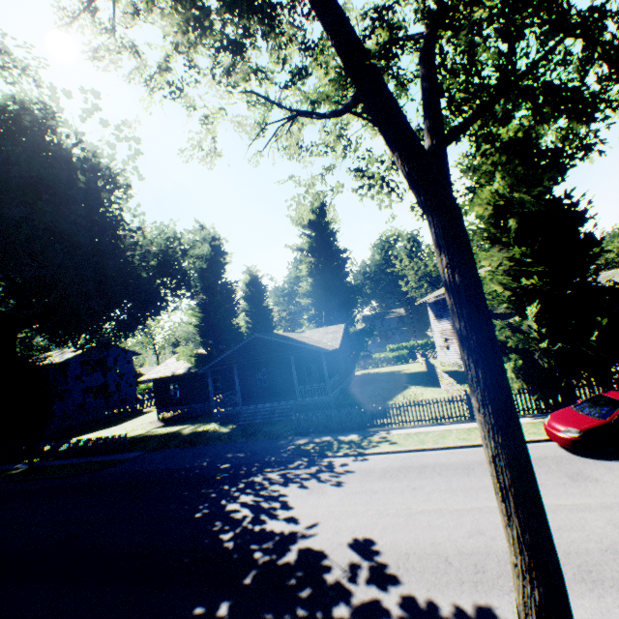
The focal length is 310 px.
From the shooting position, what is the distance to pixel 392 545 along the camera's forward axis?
24.7 ft

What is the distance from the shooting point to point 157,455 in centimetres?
1884

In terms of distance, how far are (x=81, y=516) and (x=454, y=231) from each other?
53.2 feet

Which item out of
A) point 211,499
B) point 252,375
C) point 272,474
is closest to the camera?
point 211,499

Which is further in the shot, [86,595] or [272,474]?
[272,474]

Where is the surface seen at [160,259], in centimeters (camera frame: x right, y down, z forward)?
(-1442, -481, 2988)

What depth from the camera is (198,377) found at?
31.9 m

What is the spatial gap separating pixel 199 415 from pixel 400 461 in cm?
2432

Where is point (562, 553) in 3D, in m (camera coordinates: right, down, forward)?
(5.24, 5.05, 6.41)

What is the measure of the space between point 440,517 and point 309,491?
179 inches

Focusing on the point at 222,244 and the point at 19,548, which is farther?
the point at 222,244

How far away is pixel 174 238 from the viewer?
29141 millimetres

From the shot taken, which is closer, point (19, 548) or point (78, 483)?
point (19, 548)

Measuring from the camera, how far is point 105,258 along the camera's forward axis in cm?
2206

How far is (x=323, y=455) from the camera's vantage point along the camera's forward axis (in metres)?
14.1

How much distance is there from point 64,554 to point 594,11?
54.8 feet

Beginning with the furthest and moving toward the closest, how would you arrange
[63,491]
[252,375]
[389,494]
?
[252,375] → [63,491] → [389,494]

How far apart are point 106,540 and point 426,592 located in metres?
9.86

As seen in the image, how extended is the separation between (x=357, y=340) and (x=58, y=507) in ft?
107

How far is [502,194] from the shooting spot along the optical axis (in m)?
14.6

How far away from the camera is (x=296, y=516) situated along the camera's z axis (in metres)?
9.48

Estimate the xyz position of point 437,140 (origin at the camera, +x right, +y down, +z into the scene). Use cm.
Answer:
(176, -232, 425)

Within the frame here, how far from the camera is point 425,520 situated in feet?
27.0
